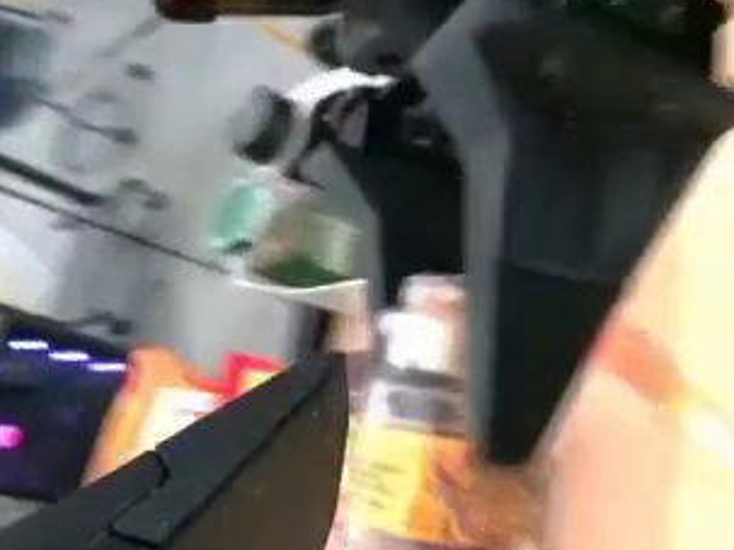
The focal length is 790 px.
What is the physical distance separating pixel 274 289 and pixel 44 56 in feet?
11.758

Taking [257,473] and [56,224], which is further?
[56,224]

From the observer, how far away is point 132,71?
391.0 centimetres

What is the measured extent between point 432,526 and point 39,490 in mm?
2696

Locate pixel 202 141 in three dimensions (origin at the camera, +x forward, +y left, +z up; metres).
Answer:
(2.981, 0.596, 0.496)

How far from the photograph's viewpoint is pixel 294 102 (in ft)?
1.569

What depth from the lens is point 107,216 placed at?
3.302m

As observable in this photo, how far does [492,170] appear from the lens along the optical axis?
0.132 m

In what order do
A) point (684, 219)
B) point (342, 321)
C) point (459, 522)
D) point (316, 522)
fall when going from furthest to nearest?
1. point (342, 321)
2. point (684, 219)
3. point (459, 522)
4. point (316, 522)

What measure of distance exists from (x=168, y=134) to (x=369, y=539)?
10.764 feet

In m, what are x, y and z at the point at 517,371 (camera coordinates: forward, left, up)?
(0.136, -0.026, -0.017)

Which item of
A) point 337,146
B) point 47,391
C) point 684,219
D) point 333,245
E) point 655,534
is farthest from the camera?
point 47,391

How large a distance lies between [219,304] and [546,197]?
2.389 metres

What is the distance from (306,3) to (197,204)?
8.862ft

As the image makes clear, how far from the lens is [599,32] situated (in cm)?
11.9

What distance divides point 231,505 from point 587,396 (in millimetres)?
318

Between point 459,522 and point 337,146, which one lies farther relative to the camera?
point 337,146

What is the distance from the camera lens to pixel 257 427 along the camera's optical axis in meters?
0.083

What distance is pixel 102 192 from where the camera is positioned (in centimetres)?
349.7

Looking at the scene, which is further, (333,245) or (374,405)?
(333,245)

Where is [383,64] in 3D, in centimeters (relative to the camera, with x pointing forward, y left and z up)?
(18.1, -0.4, 4.9)

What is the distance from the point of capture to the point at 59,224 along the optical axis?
3.406 m

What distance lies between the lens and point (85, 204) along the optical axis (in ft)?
11.396
